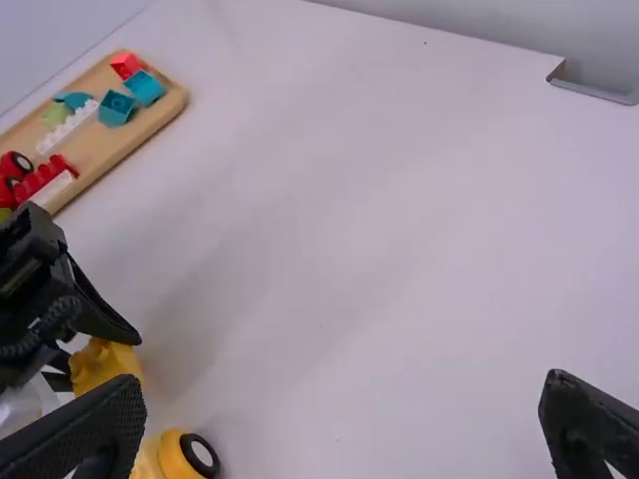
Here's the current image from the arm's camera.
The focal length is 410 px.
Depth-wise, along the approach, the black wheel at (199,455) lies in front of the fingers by 0.077 metres.
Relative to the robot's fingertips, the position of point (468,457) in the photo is lower.
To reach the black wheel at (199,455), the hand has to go left.
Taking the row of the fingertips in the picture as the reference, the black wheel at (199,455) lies below it.
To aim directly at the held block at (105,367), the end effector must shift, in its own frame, down.
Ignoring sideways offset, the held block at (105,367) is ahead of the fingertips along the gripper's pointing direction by 0.121 metres.
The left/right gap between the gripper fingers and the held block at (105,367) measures 0.143 metres to the left.
